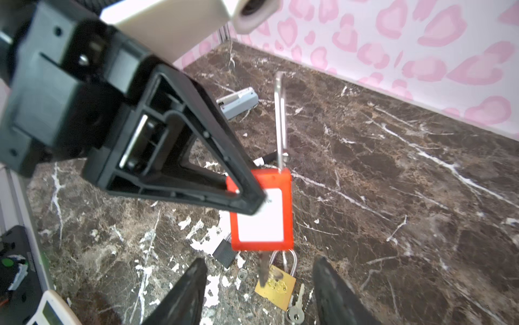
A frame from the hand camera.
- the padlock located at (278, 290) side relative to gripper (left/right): Right.
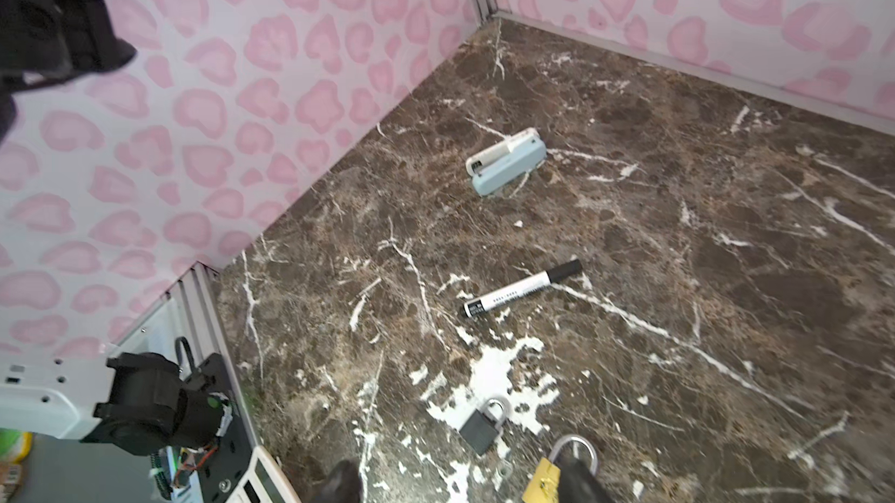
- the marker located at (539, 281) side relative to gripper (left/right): Right.
